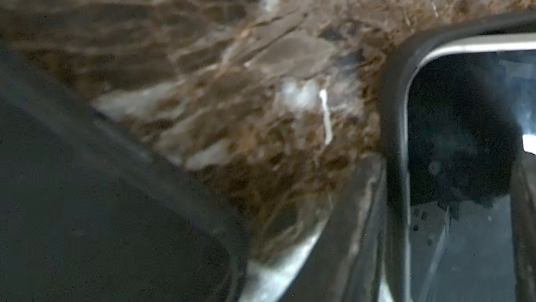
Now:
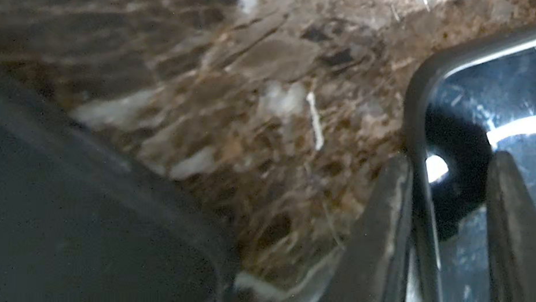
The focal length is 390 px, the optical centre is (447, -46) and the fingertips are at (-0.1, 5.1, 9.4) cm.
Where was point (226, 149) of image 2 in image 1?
[240, 142]
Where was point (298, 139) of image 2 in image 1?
[309, 134]
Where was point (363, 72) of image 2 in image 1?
[373, 72]
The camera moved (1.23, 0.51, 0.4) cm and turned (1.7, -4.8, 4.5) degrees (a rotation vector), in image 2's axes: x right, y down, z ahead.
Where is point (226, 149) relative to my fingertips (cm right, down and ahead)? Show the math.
In image 1: (240, 142)
Lens distortion: small
With the camera's turn undone = (240, 142) rotated by (-1.7, 4.8, -4.5) degrees = (293, 163)
Disparity in x = 293 − 226 = 67 px
Pixels from centre = 293 − 447 = -154 px
Depth = (focal length × move right − pixels from centre × move ahead) / disparity = (390 × 1.23 − (-154) × 0.4) / 67 = (479.7 − (-61.6)) / 67 = 541.3 / 67 = 8.1 cm
Right of the camera ≈ -4.6 cm
Down from the camera ≈ 3.8 cm
From the fingertips = (right, down, depth) − fingertips = (-4.6, 3.8, 8.1) − (-0.1, 5.1, 9.4) = (-4.5, -1.3, -1.3) cm
Between the fingers? maybe
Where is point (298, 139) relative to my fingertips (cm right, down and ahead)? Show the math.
In image 1: (309, 134)
Lens distortion: small
With the camera's turn undone = (309, 134) rotated by (-1.7, 4.8, -4.5) degrees = (358, 153)
Disparity in x = 358 − 298 = 60 px
Pixels from centre = 358 − 447 = -89 px
Depth = (focal length × move right − pixels from centre × move ahead) / disparity = (390 × 1.23 − (-89) × 0.4) / 60 = (479.7 − (-35.6)) / 60 = 515.3 / 60 = 8.6 cm
Right of the camera ≈ -3.3 cm
Down from the camera ≈ 3.8 cm
From the fingertips = (right, down, depth) − fingertips = (-3.3, 3.8, 8.6) − (-0.1, 5.1, 9.4) = (-3.2, -1.3, -0.8) cm
Between the fingers? maybe
